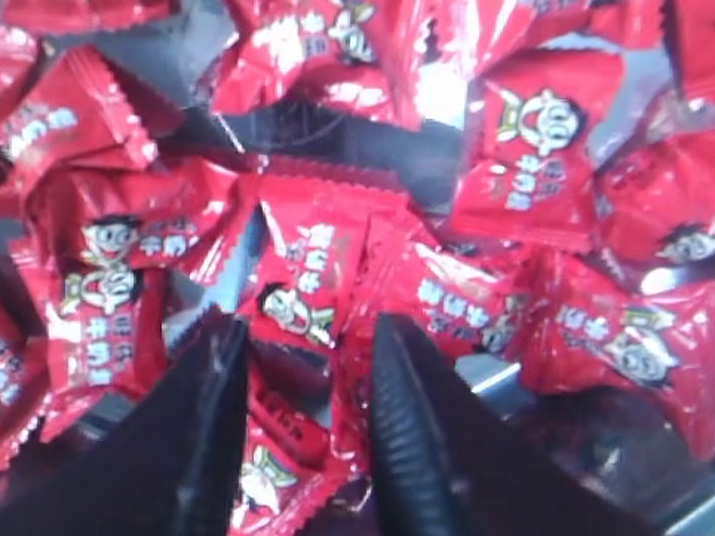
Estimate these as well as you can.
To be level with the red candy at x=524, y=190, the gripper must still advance 29 millimeters.
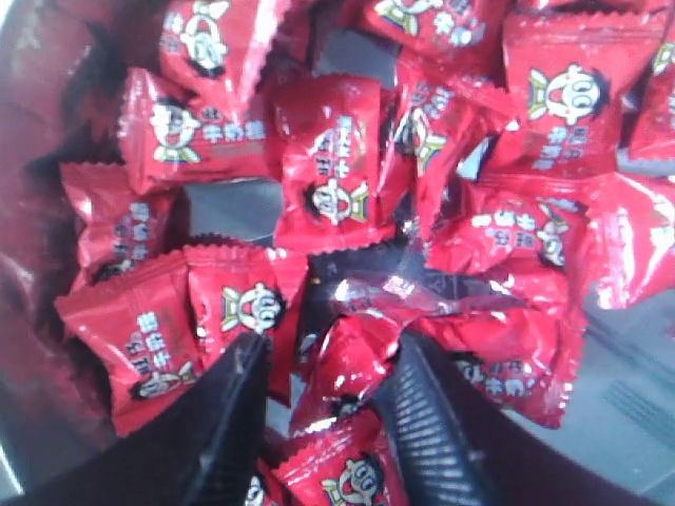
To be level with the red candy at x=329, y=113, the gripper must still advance 19 millimeters.
